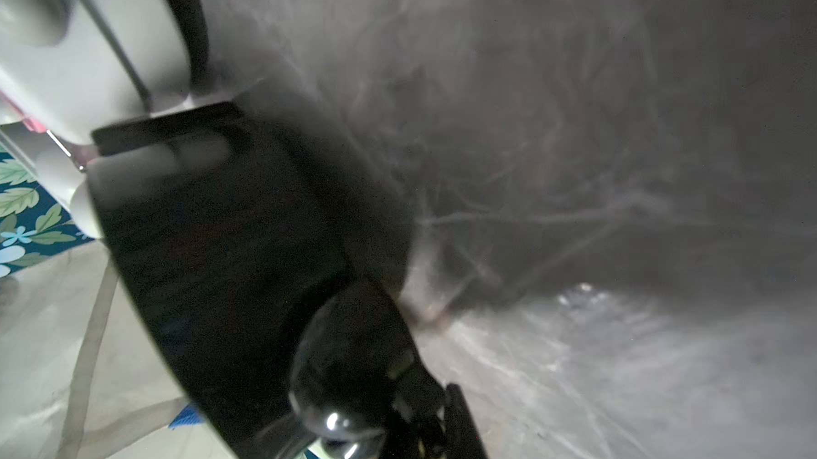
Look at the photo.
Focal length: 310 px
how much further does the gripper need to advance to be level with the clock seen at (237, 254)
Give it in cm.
0.6
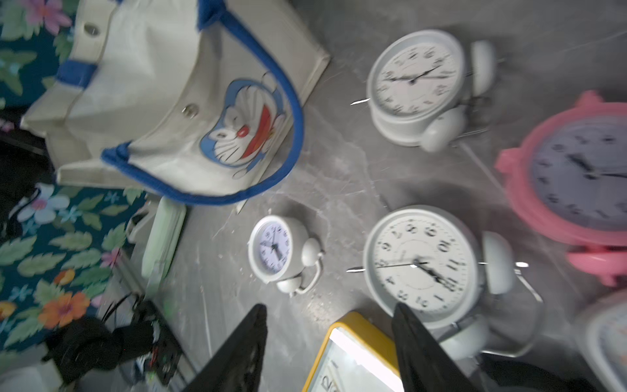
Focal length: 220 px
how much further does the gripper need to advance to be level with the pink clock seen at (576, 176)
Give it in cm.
9.8
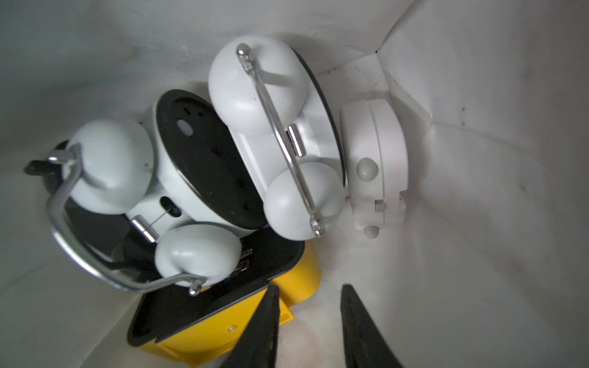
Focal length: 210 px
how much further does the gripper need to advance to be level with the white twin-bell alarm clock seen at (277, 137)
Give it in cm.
3.6
